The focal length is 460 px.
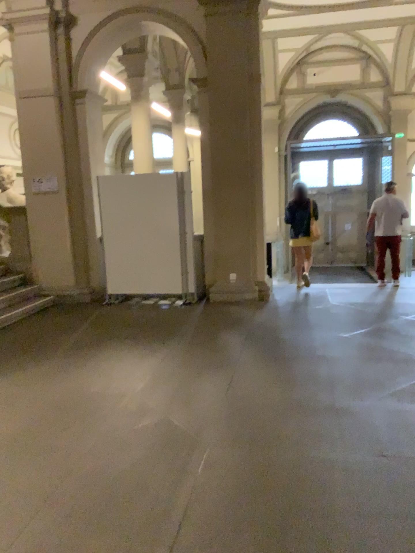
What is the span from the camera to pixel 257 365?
13.8 ft

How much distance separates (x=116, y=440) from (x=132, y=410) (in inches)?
16.9

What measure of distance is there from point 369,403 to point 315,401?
0.38 meters

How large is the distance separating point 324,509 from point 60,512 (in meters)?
1.29

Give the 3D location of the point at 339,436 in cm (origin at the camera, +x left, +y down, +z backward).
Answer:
(-82, 101, -288)

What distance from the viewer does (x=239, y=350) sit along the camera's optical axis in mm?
4648

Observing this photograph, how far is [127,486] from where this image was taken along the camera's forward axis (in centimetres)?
247

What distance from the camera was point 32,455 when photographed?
280 centimetres

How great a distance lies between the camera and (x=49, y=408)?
11.4 feet

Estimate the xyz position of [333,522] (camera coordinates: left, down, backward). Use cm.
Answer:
(-58, 115, -213)

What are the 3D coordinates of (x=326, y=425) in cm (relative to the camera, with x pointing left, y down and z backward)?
(-77, 99, -302)

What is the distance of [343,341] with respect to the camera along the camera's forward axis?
472 cm

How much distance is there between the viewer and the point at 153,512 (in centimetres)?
226

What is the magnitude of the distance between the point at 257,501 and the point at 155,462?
26.5 inches

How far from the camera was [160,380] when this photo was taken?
393cm

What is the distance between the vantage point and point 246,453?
2.73m
